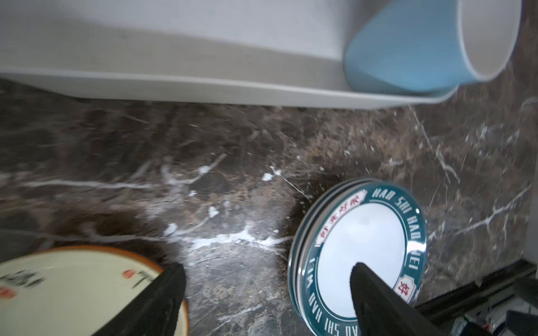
1. How far apart sideways are the gripper tips and the light blue mug at pixel column 401, row 49, and in what direction in centimeters? Use a full sentence.
The lateral move that lines the hand up with the light blue mug at pixel column 401, row 49 is 10.7 cm right.
2. Give the along-axis distance from the fingertip plane to the light blue mug at pixel column 401, row 49. [centimeters] Use a full sentence.
Moving straight along its axis, the tool tip reaches the level of the light blue mug at pixel column 401, row 49 after 10.7 cm.
3. To aim at the plastic bin at pixel column 204, row 84, where should the TCP go, across and up or down in centimeters? Use a full sentence.
Aiming the tool tip at the plastic bin at pixel column 204, row 84 without moving forward requires 3.1 cm left and 8.0 cm up.
4. what's the forward distance to the pale yellow plate at pixel column 66, row 279 from the fingertips along the gripper's axis
[centimeters] Use a full sentence.
For the fingertips to be even with the pale yellow plate at pixel column 66, row 279, the arm must advance 2.7 cm.
5. Need the left-right offset of the pale yellow plate at pixel column 66, row 279 wrt the fingertips. [centimeters] Use a full sentence.
To be in line with the pale yellow plate at pixel column 66, row 279, the fingertips should slide 14.1 cm left.
